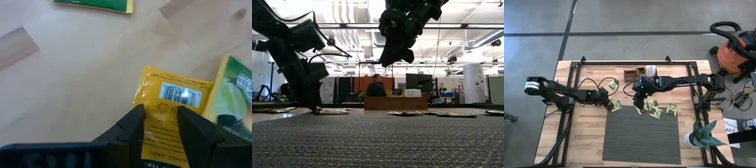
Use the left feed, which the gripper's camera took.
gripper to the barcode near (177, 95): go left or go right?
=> right
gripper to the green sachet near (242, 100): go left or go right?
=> right
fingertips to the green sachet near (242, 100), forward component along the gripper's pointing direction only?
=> 0.7 cm
